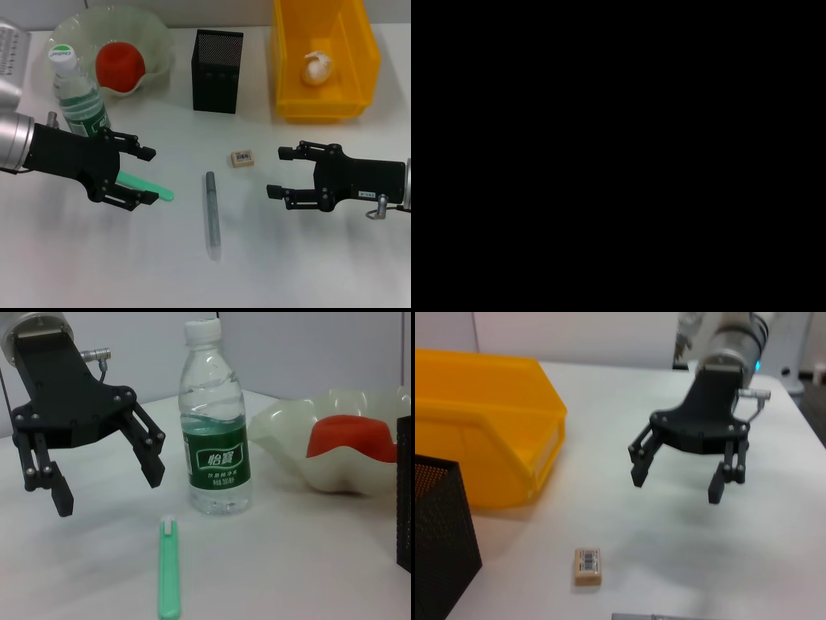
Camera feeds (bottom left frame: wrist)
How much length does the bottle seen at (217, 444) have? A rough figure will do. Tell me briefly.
7 inches end to end.
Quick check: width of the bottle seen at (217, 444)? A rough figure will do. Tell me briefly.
About 2 inches across.
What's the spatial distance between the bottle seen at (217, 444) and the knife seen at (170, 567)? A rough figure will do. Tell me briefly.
Just about 5 inches.
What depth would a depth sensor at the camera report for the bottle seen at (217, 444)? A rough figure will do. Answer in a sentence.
It's 17 inches away.
